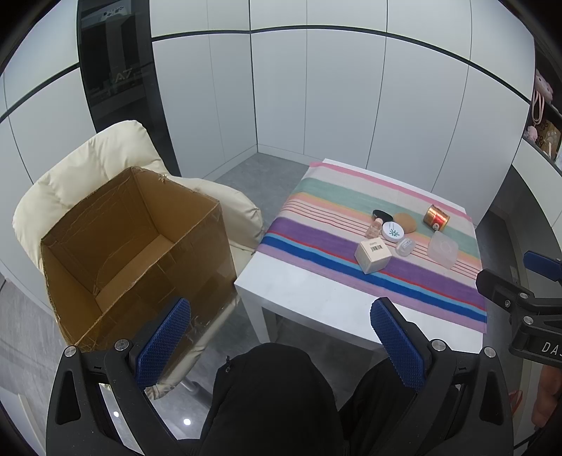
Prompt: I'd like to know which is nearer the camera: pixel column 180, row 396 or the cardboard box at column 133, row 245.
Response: cardboard box at column 133, row 245

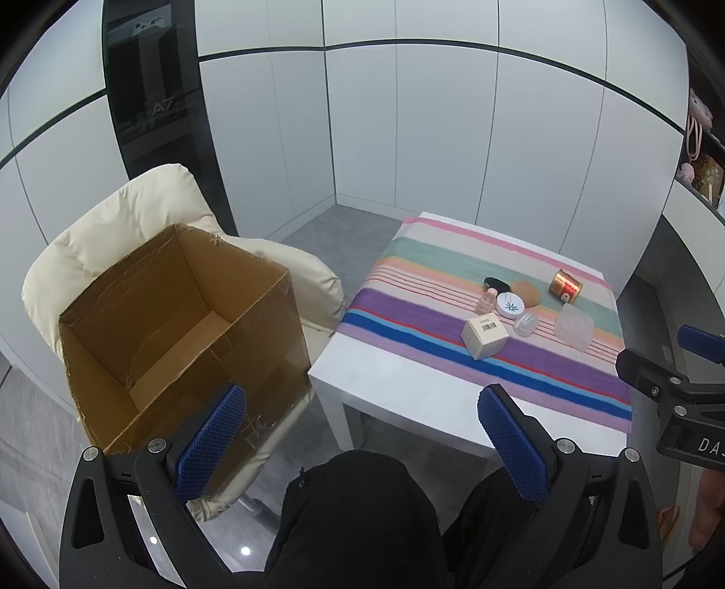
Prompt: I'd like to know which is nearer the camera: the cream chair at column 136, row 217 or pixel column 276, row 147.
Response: cream chair at column 136, row 217

